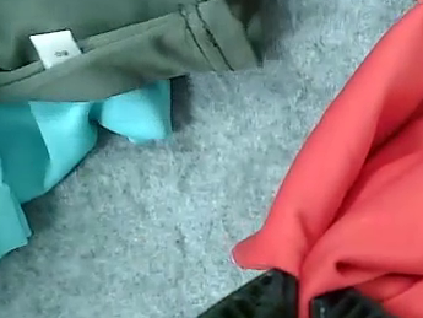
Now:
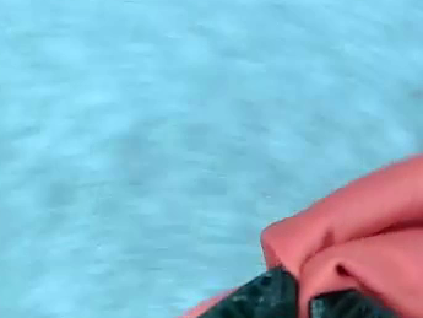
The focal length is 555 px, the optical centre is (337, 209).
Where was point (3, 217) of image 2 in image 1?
out of view
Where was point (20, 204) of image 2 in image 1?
out of view
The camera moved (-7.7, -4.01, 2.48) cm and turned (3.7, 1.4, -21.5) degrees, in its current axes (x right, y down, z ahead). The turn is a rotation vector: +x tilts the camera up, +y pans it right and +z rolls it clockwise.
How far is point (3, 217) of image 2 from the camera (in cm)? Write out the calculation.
Match in image 1: out of view, so can't triangulate
Depth by eye ≈ 24.1 cm
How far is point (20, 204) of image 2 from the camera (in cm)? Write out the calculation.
Match in image 1: out of view, so can't triangulate
Depth by eye ≈ 24.2 cm
